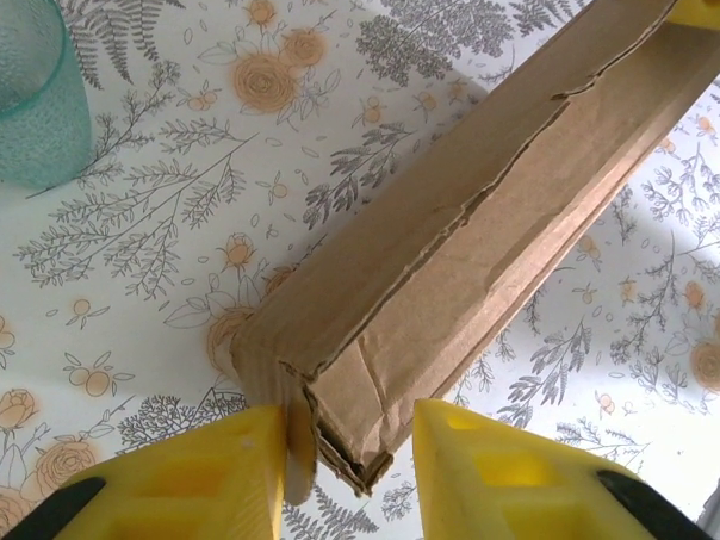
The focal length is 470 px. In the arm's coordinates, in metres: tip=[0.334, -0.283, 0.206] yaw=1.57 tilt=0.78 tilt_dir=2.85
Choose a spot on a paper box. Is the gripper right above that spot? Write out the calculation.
Paper box: pixel (377, 326)
Spot straight below the gripper: (323, 418)
Offset right in the picture: about 0.015 m
Offset up in the picture: about 0.023 m
Picture right, in the arm's axes = (cos(yaw), sin(yaw)) = (cos(1.57), sin(1.57)) = (0.001, 1.000)
Picture up, in the arm's axes = (-sin(yaw), cos(yaw)) = (-1.000, 0.001)
Move = offset right * picture right + offset up * picture up = 0.015 * (0.001, 1.000) + 0.023 * (-1.000, 0.001) = (-0.023, 0.015) m
Target = tip + move = (0.334, -0.283) + (-0.023, 0.015) = (0.311, -0.268) m
Length of the move = sqrt((-0.023)^2 + 0.015^2) = 0.027 m
Lined up (within 0.02 m)? 0.027 >= 0.02, so no
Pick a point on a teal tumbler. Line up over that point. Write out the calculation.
Teal tumbler: pixel (24, 128)
Spot straight below the gripper: (323, 418)
Offset right in the picture: about -0.108 m
Offset up in the picture: about 0.111 m
Picture right, in the arm's axes = (cos(yaw), sin(yaw)) = (cos(1.57), sin(1.57)) = (0.001, 1.000)
Picture up, in the arm's axes = (-sin(yaw), cos(yaw)) = (-1.000, 0.001)
Move = offset right * picture right + offset up * picture up = -0.108 * (0.001, 1.000) + 0.111 * (-1.000, 0.001) = (-0.111, -0.108) m
Target = tip + move = (0.334, -0.283) + (-0.111, -0.108) = (0.223, -0.391) m
Length of the move = sqrt((-0.111)^2 + (-0.108)^2) = 0.155 m
Lined up already (within 0.02 m)? 0.155 >= 0.02, so no
